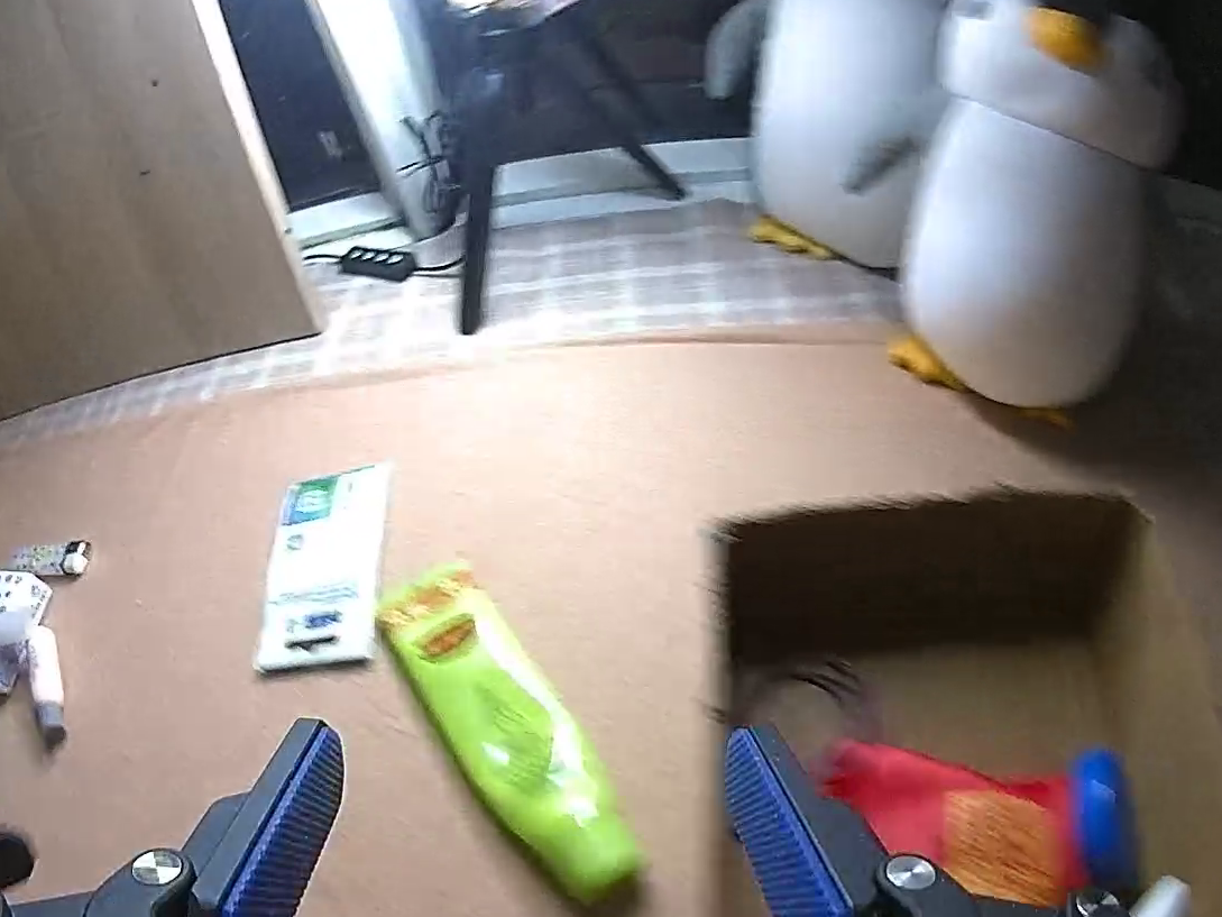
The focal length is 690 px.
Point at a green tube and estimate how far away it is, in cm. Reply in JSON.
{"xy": [505, 726], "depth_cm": 24.4}
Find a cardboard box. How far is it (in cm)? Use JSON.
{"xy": [1017, 631], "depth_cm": 22.0}
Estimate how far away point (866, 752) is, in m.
0.191
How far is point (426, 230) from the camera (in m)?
0.477
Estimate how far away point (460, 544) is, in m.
0.312
